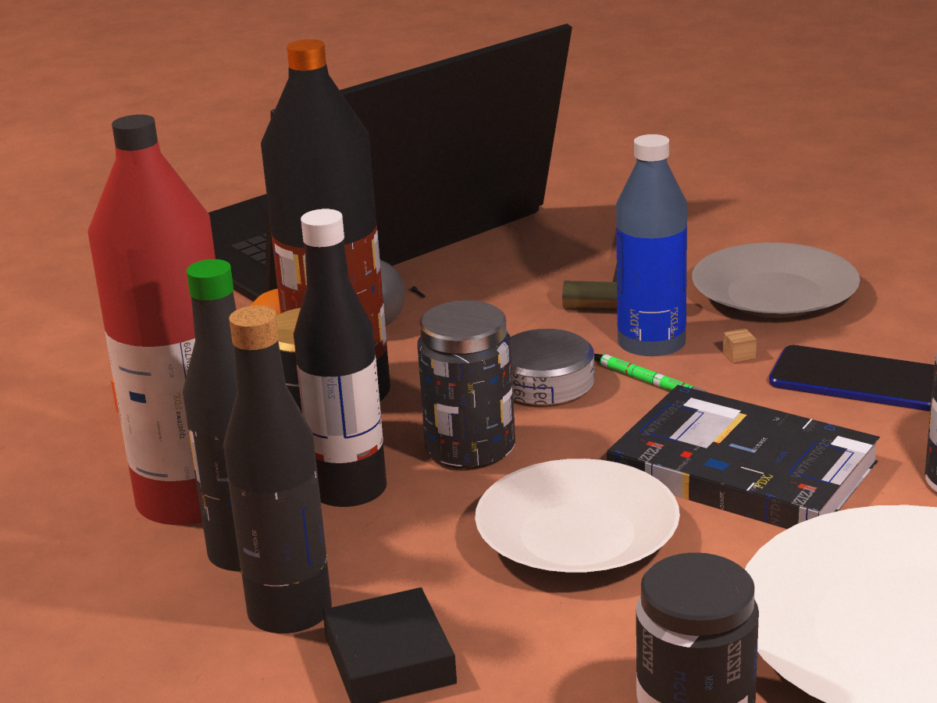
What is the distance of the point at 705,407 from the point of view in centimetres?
133.8

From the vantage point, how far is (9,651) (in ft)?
3.734

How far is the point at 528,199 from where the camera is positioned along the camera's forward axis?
174.5 cm

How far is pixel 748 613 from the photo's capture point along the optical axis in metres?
0.995

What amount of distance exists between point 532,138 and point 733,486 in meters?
0.575

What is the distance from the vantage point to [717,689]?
1001 mm

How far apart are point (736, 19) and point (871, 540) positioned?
1.320 metres

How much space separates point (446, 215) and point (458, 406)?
16.95 inches

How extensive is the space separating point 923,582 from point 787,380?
0.291 metres

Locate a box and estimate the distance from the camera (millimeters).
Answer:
[389,647], 1081 millimeters

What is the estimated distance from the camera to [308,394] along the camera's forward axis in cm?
124.1

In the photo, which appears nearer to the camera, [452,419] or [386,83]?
[452,419]

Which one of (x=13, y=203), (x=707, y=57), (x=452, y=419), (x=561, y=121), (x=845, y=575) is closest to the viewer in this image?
(x=845, y=575)

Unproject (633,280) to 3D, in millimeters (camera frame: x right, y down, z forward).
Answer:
(144, -62, 1439)

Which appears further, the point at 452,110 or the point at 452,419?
the point at 452,110

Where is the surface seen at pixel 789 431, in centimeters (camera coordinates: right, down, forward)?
(25.2, 6.3, 129.8)

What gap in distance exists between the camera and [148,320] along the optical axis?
3.888ft

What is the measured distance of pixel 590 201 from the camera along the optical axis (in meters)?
1.787
